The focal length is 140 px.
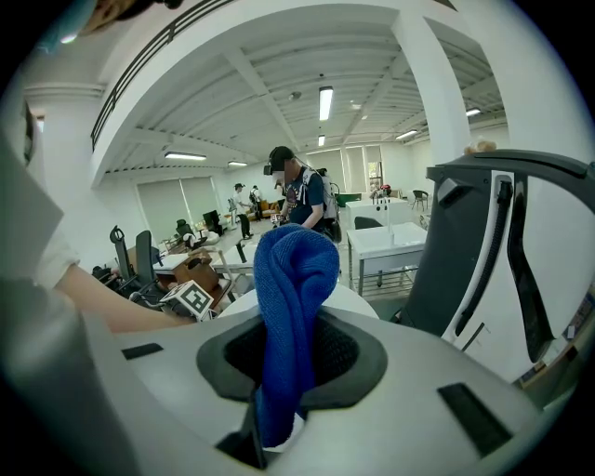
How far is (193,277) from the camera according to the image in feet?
2.772

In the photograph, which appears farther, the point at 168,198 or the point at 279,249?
the point at 168,198

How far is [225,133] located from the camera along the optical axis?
2673 millimetres

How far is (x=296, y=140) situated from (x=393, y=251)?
4.597m

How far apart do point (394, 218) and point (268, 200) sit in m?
4.145

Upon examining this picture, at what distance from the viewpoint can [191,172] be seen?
4046mm

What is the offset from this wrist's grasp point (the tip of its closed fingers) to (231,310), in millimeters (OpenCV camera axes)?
(-214, 208, 324)

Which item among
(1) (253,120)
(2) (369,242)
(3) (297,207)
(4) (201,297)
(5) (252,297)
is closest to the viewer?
(4) (201,297)

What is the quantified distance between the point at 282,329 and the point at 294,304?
17mm

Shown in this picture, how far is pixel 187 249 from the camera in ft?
10.974

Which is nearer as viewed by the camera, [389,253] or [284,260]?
[284,260]

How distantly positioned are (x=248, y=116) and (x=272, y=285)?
3.350 meters

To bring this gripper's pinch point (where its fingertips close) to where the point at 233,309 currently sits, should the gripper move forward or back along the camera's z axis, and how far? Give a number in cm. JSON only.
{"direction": "forward", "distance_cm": 32.9}

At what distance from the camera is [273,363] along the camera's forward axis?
0.235 ft

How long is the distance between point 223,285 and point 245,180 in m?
4.732

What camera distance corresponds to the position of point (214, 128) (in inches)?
90.22

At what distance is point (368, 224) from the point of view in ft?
4.806

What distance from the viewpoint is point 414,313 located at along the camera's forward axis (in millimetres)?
556

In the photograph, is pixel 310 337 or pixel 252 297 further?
pixel 252 297

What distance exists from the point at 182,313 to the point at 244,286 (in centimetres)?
126.6

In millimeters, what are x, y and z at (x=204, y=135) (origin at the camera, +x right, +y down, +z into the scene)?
(-2022, -2237, 2417)

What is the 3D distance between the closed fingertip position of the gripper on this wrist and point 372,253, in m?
0.949

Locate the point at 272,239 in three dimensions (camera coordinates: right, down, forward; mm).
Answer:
(-16, 3, 97)

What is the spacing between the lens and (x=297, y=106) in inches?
87.38

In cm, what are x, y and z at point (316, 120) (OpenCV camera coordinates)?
(53.8, -294.1, 298.2)

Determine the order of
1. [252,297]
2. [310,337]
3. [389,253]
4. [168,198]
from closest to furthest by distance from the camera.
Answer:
[310,337] → [252,297] → [389,253] → [168,198]

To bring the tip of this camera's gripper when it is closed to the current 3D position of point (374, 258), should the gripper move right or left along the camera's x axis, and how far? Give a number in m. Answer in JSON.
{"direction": "right", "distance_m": 0.561}
